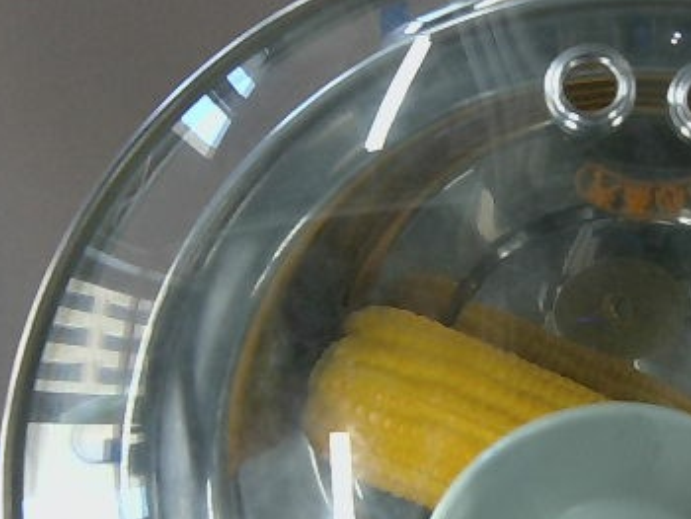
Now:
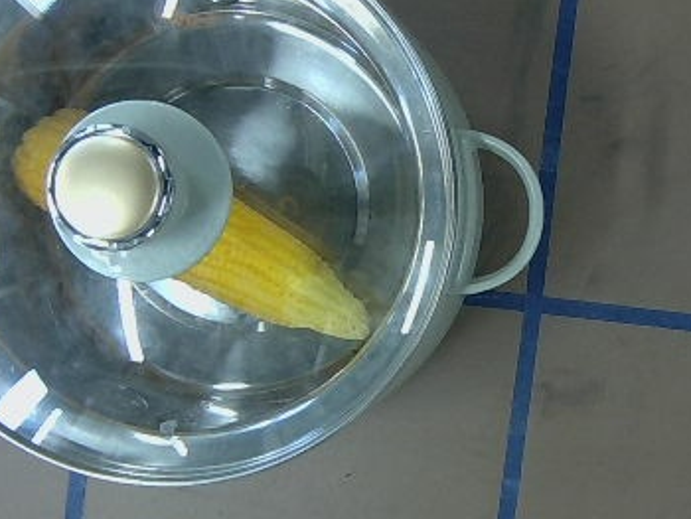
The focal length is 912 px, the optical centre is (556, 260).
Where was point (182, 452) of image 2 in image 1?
out of view
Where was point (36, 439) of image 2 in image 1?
out of view
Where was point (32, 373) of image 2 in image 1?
out of view
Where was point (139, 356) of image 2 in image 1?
out of view
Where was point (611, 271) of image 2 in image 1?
out of view
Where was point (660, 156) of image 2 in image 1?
out of view
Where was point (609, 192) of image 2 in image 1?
out of view
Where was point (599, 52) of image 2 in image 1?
out of view
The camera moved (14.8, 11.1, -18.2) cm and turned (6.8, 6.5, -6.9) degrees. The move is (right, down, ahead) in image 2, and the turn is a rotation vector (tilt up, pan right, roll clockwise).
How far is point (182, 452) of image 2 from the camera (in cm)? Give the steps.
Same point in image 1: out of view, so can't triangulate
Depth ≈ 38.9 cm
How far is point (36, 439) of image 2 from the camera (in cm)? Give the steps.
Same point in image 1: out of view, so can't triangulate
Depth ≈ 38.6 cm
